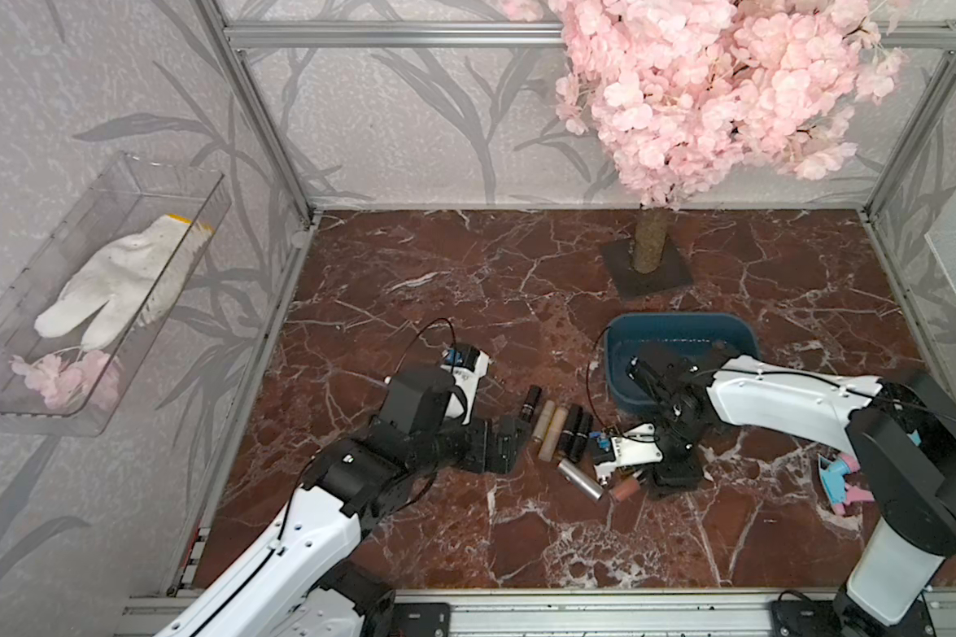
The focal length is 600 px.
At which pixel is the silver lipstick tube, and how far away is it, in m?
(582, 481), 0.864 m
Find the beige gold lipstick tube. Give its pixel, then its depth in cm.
(542, 423), 92.3 cm
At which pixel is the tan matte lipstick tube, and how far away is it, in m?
(550, 442), 0.906 m
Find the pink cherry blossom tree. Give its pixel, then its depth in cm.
(713, 36), 61.8 cm
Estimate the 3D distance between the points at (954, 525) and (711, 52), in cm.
53.1
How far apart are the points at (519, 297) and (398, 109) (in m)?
0.405
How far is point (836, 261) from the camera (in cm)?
114.9
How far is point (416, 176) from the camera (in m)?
1.222
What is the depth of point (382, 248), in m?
1.176
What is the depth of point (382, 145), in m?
1.154
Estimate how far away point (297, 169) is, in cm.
118.2
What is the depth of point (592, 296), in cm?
109.5
